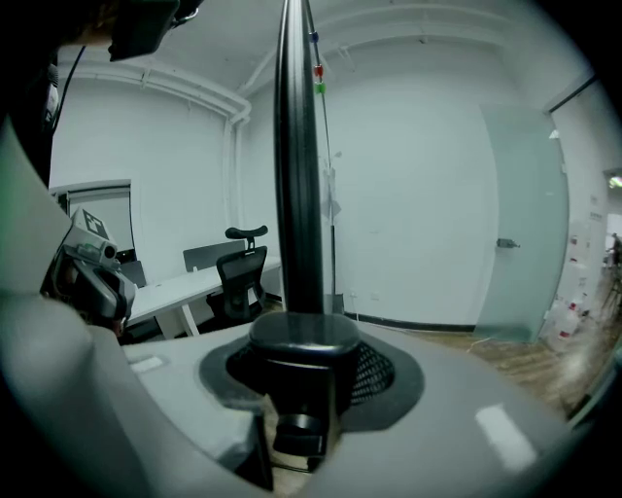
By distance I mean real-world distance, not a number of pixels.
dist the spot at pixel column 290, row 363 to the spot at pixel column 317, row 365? Approx. 1.3 centimetres.
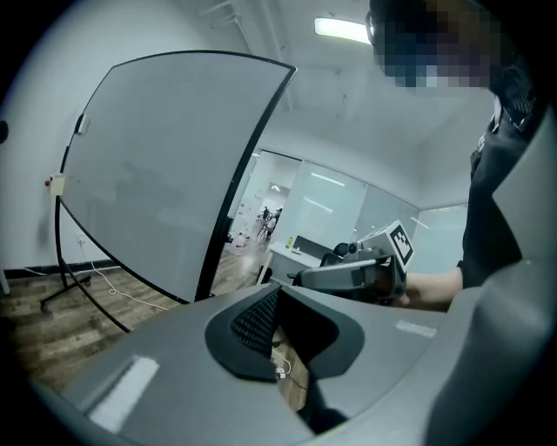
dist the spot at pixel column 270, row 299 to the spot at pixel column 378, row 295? Approx. 17.3 centimetres.
